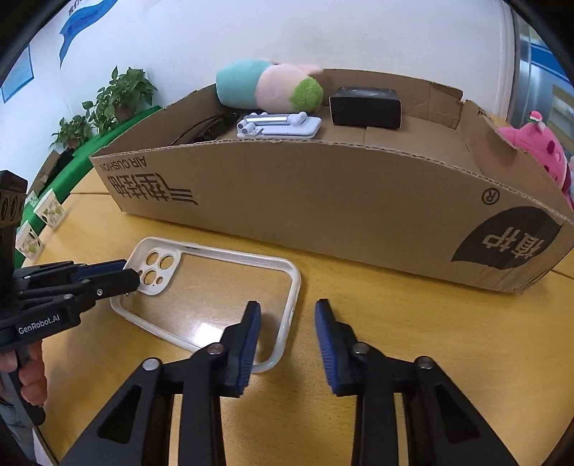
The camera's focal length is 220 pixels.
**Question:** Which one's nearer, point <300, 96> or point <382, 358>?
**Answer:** Point <382, 358>

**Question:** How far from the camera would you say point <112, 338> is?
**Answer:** 13 cm

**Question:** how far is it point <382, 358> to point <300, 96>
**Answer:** 33 cm

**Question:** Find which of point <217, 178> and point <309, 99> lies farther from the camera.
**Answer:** Point <309, 99>

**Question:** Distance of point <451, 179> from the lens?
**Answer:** 7 cm

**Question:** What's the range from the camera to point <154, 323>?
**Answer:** 13 cm

